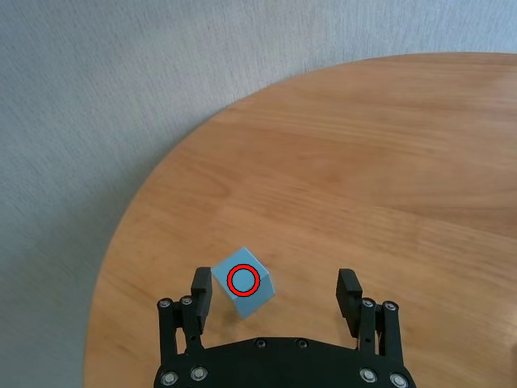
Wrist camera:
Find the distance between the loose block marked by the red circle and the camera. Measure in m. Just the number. 0.210
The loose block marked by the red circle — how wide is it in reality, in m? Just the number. 0.030
